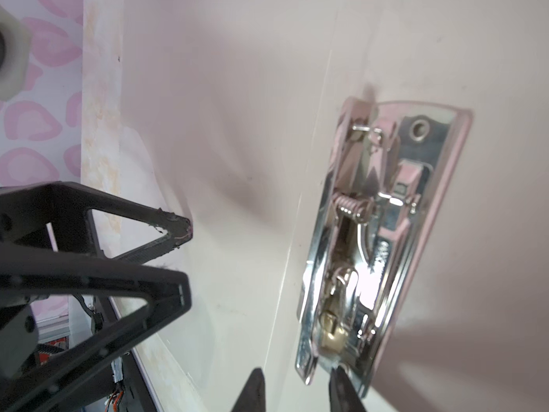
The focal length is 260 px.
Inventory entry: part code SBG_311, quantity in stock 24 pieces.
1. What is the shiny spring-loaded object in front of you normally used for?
Holding papers together
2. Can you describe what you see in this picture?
A shiny metal clip mechanism, like one from a clipboard or binder, lies on a pale surface, with black gripper parts at the left and bottom edges and a pink-patterned area in the upper left.
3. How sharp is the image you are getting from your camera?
Somewhat soft and slightly blurry
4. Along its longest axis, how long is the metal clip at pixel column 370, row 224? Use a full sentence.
From one end to the other, the metal clip at pixel column 370, row 224 is roughly 11.4 centimetres.
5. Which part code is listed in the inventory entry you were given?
SBG_311
